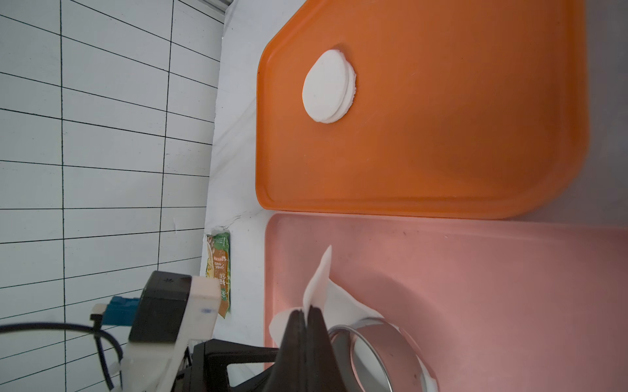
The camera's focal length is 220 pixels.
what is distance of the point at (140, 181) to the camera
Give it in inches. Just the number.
20.0
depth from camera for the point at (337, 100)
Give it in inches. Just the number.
8.4
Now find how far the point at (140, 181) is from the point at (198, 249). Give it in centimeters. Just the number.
21.9
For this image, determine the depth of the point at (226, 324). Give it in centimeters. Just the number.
44.0
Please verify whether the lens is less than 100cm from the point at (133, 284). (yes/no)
Yes.
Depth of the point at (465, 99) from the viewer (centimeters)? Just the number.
14.2
